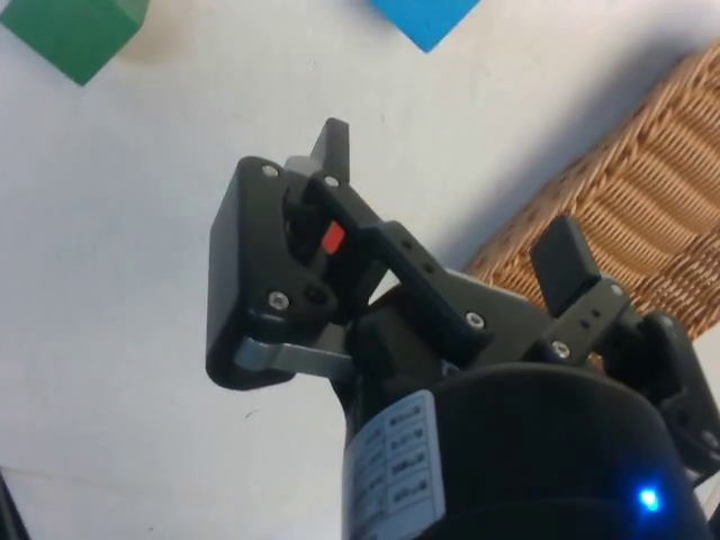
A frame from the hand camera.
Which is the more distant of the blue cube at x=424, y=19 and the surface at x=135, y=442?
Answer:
surface at x=135, y=442
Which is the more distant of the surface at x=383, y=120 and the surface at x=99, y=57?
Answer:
surface at x=383, y=120
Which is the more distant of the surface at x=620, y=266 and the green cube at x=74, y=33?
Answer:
surface at x=620, y=266
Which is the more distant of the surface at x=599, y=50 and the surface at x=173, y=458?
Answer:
surface at x=173, y=458
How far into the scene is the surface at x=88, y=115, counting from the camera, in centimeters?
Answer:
42.7
